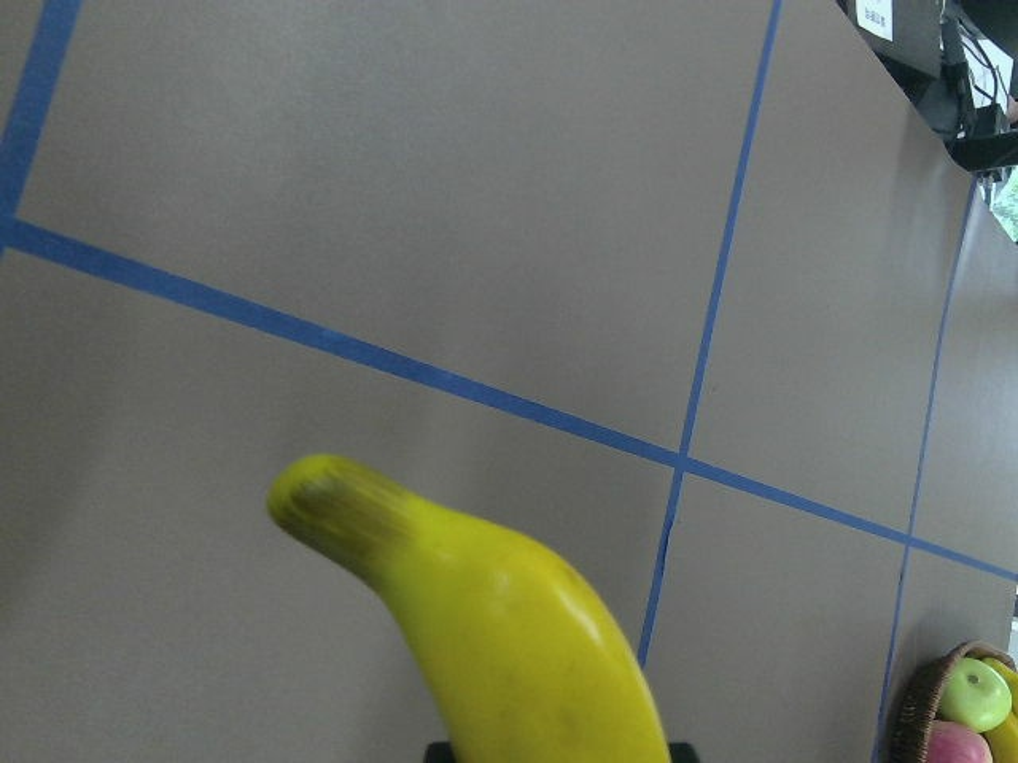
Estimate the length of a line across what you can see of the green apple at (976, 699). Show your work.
Physical size ≈ 6.1 cm
Endpoints: (966, 725), (990, 666)
Size in pixels = √((990 - 966)² + (725 - 666)²) = 64 px
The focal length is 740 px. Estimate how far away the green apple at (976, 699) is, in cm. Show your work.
Depth = focal length · physical size / size in pixels = 740 · 6.1 / 64 = 70.5 cm
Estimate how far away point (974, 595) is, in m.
0.754
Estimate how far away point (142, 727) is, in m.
0.271
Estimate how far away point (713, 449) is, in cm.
47.5
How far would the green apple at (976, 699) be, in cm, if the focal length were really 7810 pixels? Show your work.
Depth = focal length · physical size / size in pixels = 7810 · 6.1 / 64 = 744.4 cm
